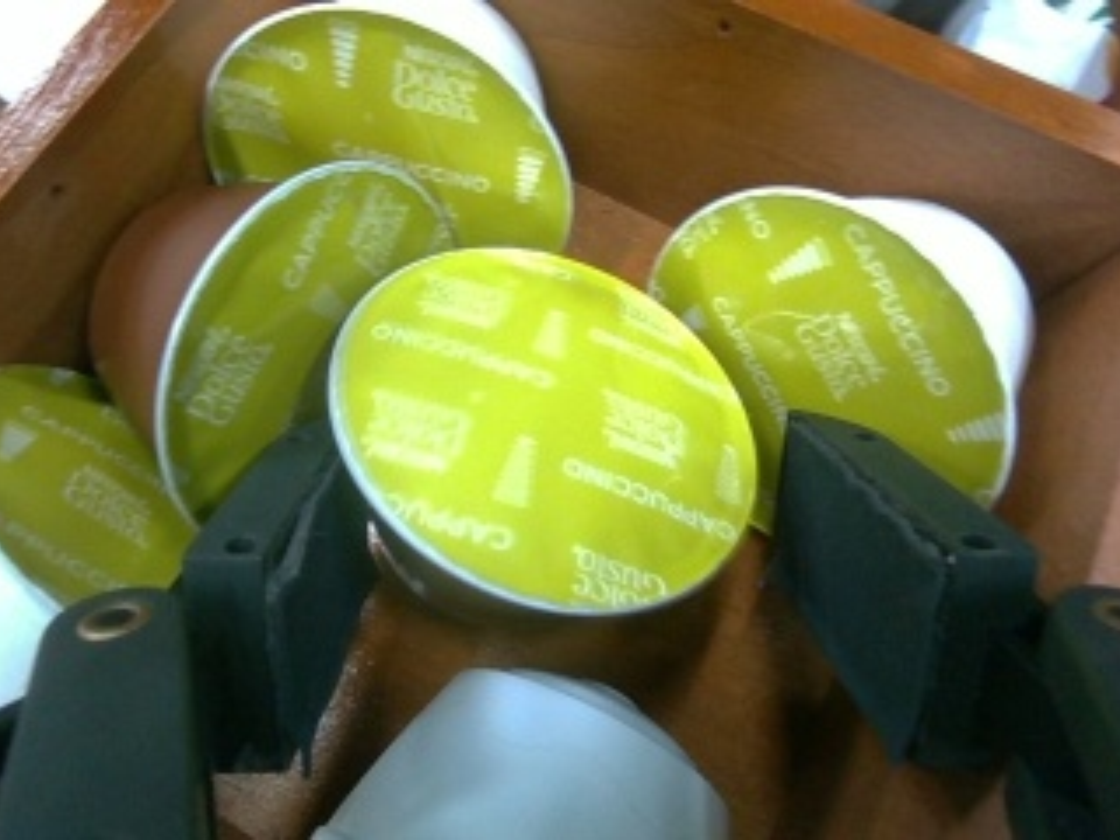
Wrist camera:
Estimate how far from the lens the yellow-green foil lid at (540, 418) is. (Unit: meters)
0.080 m
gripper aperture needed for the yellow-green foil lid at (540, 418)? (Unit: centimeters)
4.6 cm
